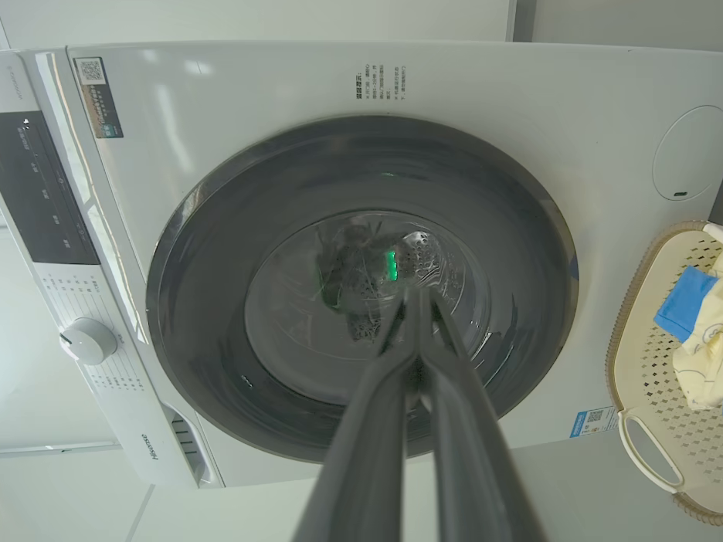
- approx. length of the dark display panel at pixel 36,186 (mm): 135
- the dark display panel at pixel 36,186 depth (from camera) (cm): 31.9
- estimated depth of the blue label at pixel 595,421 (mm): 578
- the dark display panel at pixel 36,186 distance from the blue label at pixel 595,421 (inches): 28.8
